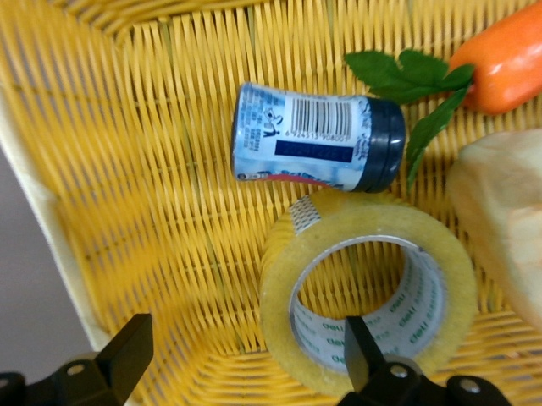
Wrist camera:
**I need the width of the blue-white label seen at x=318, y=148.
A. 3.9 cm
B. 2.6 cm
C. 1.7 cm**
A

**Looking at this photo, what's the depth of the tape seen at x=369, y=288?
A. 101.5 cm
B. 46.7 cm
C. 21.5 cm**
C

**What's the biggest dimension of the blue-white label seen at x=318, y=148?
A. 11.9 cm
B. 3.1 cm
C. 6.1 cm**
C

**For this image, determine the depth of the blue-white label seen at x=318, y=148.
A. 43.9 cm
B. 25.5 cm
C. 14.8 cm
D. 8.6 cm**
C

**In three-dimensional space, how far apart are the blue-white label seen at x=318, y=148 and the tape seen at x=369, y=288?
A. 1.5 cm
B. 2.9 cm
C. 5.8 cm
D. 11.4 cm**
D

